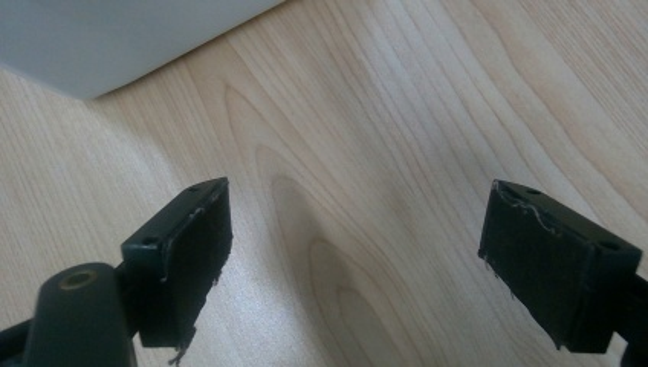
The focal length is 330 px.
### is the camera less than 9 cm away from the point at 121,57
nope

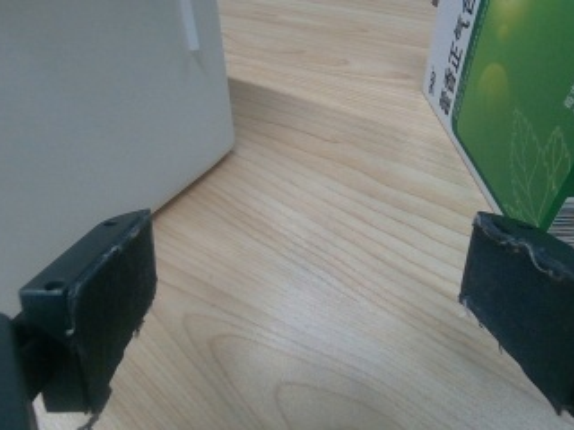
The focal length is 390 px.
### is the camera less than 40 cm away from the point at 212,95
yep

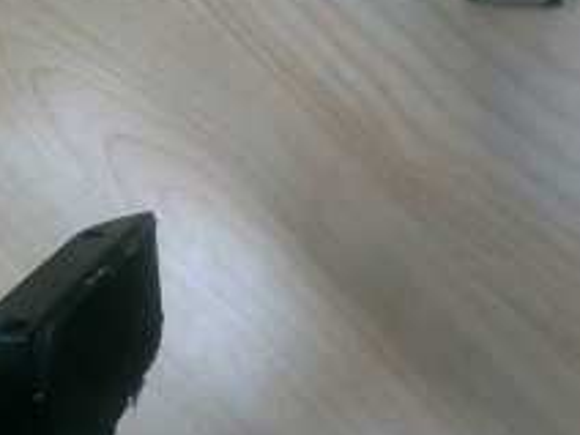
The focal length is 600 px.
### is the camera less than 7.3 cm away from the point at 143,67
nope

